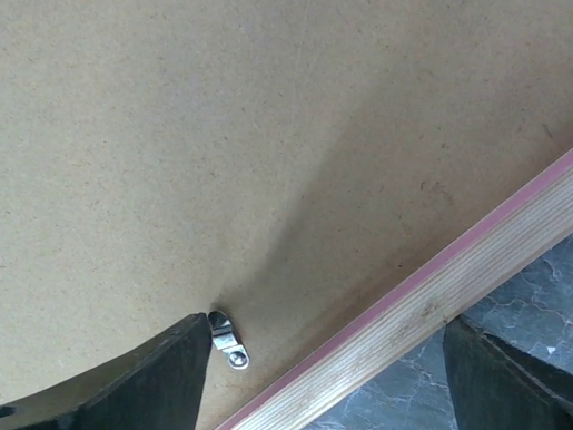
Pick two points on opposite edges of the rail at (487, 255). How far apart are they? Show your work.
Physical size ≈ 1.8 cm
Edge pixels: (469, 229), (506, 280)
Size in pixels = sqrt((506 - 469)^2 + (280 - 229)^2) = 63 px
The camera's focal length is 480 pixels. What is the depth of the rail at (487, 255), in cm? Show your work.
Depth = focal length * physical size / size in pixels = 480 * 1.8 / 63 = 13.7 cm
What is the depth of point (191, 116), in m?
0.136
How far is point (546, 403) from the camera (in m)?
0.079
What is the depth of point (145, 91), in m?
0.134
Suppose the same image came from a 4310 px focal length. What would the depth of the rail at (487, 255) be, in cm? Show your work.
Depth = focal length * physical size / size in pixels = 4310 * 1.8 / 63 = 123.1 cm
